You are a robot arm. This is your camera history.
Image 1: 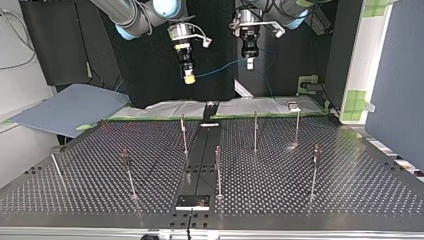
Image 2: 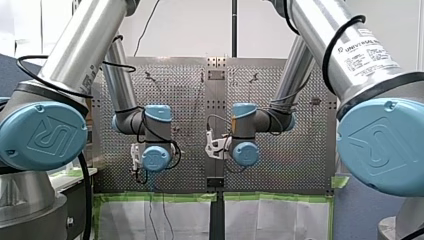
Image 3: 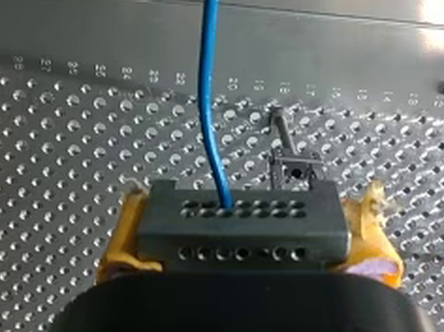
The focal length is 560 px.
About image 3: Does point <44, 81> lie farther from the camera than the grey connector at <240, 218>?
yes
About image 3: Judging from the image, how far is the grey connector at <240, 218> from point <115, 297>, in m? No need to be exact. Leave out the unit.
0.04
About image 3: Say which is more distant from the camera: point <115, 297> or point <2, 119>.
point <2, 119>
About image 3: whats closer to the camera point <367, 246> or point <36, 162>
point <367, 246>
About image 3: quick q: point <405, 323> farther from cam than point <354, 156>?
no
